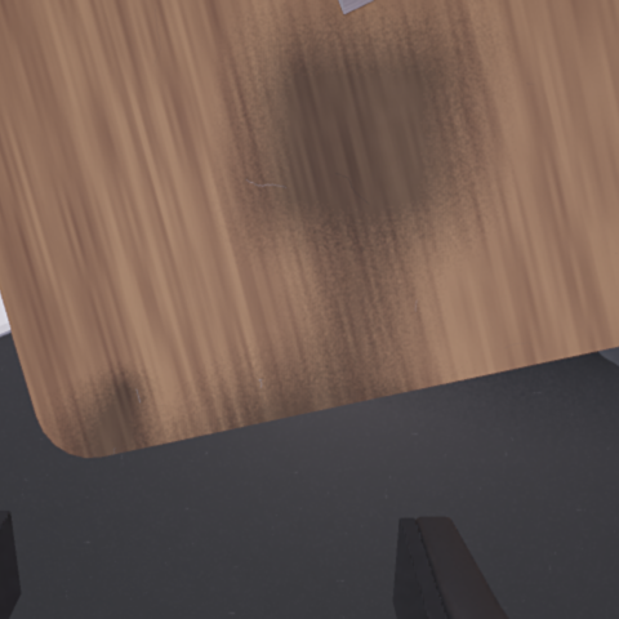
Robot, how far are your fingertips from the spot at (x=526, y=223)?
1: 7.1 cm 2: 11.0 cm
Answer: 2
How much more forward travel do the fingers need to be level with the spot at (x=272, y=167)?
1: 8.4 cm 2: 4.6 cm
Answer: 1
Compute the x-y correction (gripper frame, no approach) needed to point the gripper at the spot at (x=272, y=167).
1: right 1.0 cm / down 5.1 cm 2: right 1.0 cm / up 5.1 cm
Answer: 2
